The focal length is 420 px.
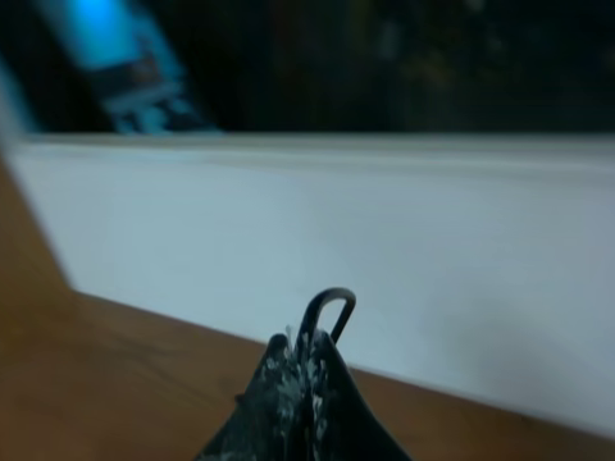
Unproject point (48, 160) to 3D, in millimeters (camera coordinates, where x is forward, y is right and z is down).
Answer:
(754, -485, -131)

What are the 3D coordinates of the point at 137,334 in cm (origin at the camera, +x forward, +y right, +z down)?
(86.7, -36.0, 22.1)

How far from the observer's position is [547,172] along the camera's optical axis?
42.0cm

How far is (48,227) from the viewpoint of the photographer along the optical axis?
2.906ft

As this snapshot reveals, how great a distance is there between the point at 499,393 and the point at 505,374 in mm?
44

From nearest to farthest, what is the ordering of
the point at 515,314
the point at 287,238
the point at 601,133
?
1. the point at 601,133
2. the point at 515,314
3. the point at 287,238

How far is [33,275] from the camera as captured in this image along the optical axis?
2.839 ft

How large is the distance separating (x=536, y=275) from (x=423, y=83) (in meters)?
0.26

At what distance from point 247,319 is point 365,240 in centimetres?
29.8

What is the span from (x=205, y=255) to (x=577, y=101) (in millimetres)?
559

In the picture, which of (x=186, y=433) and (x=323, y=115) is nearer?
(x=323, y=115)

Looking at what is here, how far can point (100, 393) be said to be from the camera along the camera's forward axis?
29.07 inches

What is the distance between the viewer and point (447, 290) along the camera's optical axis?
1.743 feet

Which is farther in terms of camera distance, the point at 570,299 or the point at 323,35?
the point at 323,35

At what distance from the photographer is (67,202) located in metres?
0.80

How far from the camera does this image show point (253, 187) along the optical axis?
0.59m

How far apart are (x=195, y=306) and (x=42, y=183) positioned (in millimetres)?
390

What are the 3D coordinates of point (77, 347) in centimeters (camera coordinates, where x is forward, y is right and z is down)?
(85.7, -48.6, 24.8)

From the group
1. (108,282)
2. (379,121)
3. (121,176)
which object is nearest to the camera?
(379,121)

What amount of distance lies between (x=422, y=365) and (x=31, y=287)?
2.633 ft

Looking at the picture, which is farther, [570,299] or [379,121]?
[379,121]

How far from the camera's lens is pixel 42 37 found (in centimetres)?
69.4

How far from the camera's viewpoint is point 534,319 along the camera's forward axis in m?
0.50
